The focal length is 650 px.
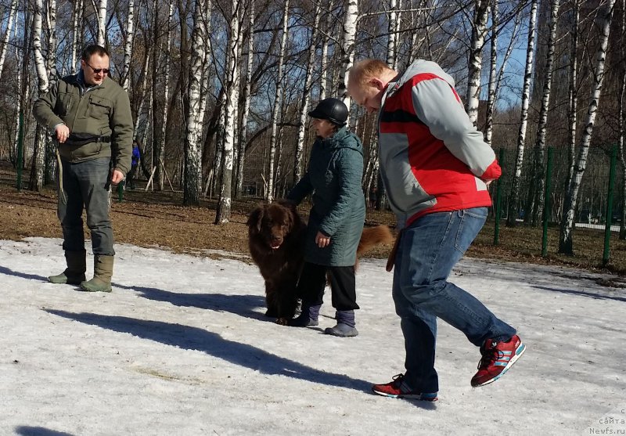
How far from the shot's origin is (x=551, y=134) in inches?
1395

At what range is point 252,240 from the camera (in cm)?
544

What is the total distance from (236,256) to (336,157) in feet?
15.6

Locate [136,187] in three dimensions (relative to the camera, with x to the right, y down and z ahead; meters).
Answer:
(-7.16, -1.24, 26.45)

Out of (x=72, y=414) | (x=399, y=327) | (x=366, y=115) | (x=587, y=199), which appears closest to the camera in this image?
(x=72, y=414)

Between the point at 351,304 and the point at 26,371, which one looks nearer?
the point at 26,371

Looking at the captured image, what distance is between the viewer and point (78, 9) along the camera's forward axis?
66.3 ft

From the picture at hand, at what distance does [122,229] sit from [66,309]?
631 cm

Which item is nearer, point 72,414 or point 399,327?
point 72,414

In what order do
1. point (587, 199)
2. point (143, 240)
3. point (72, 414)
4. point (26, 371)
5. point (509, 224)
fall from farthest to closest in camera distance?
point (509, 224) > point (587, 199) > point (143, 240) > point (26, 371) > point (72, 414)

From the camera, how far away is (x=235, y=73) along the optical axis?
13352 mm

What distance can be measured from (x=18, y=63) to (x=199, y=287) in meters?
35.8

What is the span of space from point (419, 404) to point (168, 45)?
25514mm

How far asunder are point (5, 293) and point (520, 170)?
15.7 meters

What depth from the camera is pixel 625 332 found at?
5.96 meters

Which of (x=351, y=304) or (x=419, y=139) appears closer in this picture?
(x=419, y=139)

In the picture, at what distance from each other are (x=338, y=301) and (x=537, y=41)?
29472 millimetres

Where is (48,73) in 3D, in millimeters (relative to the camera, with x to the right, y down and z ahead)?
(-7176, -3933, 17719)

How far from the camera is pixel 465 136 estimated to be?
307 cm

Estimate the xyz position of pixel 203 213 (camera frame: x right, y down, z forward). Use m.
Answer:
(-2.74, -0.12, 16.23)

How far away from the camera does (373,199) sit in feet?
97.7

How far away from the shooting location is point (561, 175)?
16141 millimetres

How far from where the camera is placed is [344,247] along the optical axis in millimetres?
5039
